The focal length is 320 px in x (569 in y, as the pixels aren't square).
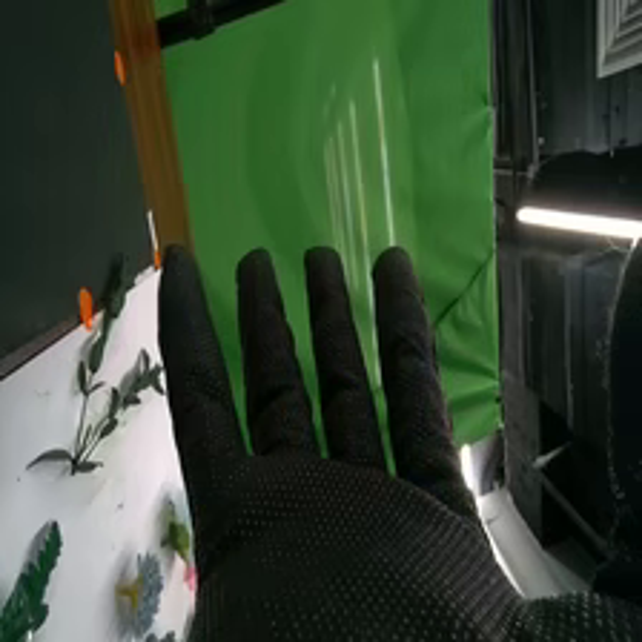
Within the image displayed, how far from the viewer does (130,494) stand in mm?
274

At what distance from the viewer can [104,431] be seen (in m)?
0.25

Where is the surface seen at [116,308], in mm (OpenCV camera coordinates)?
(-184, -5, 285)

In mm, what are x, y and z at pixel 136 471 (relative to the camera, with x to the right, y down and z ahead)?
(-167, 76, 286)

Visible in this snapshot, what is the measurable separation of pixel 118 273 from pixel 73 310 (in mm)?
66

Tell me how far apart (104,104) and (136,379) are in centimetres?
15.4

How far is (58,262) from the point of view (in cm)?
23.0

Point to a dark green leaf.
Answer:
[30, 580]

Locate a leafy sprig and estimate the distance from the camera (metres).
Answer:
[90,431], 0.237 metres

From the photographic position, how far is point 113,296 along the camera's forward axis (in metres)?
0.28

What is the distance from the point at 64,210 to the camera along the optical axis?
0.24 meters

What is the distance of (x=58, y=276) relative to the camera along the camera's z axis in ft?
0.75

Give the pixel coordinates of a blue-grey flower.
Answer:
[141,594]

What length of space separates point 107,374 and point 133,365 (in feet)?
0.13

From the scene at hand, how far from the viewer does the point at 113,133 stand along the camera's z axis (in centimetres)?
32.2

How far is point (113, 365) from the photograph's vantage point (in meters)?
0.27

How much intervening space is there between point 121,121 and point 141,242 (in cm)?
7.4
